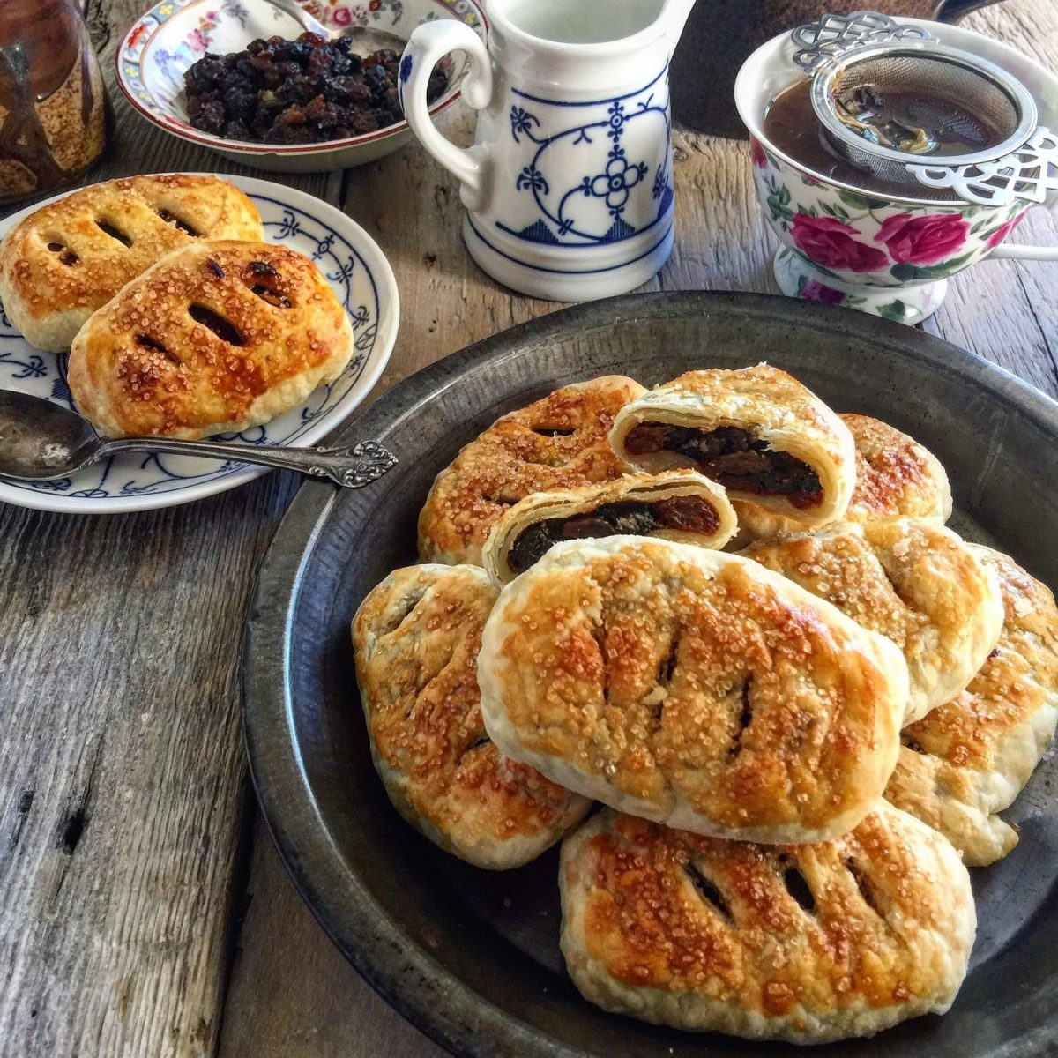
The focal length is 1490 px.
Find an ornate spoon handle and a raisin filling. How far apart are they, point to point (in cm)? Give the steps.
Ornate spoon handle: pixel (281, 458), depth ~ 41.1 cm
Raisin filling: pixel (614, 525), depth ~ 37.5 cm
Difference in the image plane ~ 9.2 cm
Depth difference = 41.1 - 37.5 = 3.6 cm
Total distance = sqrt(difference in the image plane**2 + depth difference**2) = sqrt(9.2**2 + 3.6**2) = 9.9 cm
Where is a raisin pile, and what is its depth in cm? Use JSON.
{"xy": [296, 92], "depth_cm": 52.0}
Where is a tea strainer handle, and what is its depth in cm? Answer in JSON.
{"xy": [847, 36], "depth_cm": 46.5}
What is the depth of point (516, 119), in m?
0.45
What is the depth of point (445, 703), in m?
0.36
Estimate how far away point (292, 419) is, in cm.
44.5
